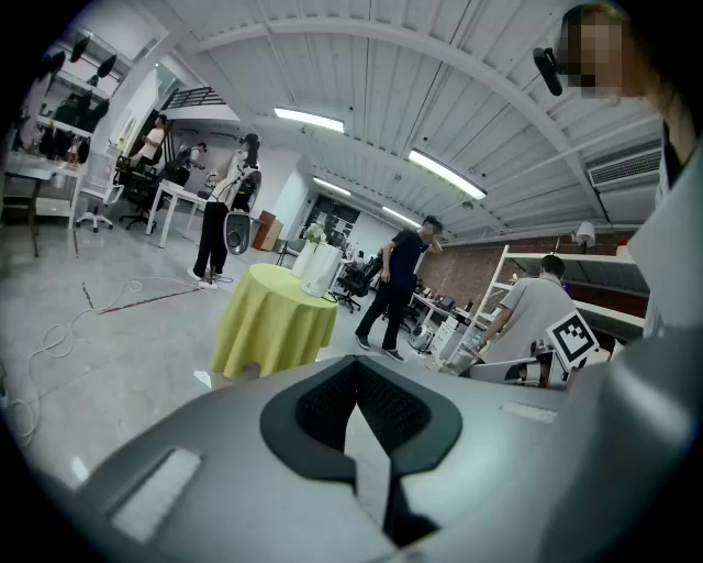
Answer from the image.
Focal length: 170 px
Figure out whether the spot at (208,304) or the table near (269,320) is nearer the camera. The table near (269,320)
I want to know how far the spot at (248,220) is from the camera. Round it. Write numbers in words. Five feet
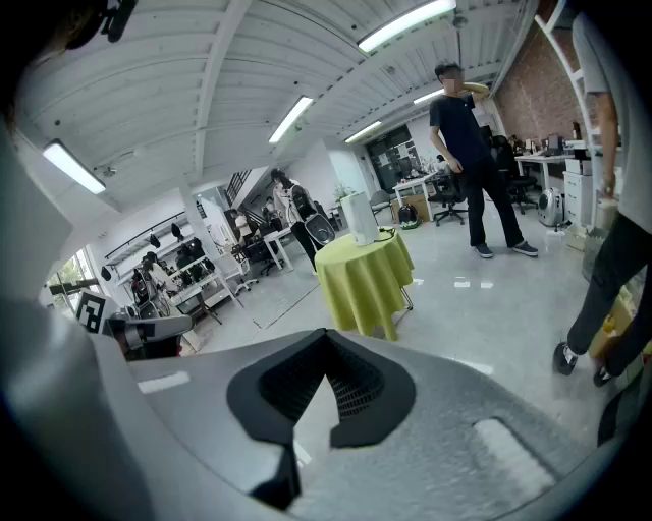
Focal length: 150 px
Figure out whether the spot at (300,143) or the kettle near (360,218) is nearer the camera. The kettle near (360,218)
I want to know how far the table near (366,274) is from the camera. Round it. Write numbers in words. Two feet
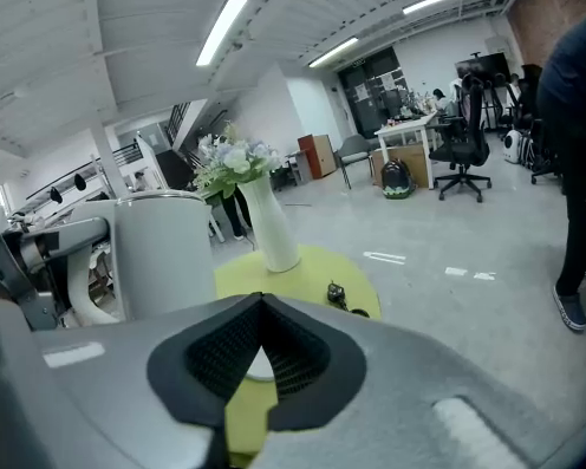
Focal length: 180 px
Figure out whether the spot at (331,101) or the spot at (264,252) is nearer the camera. The spot at (264,252)
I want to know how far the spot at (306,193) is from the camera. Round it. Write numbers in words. Eleven feet
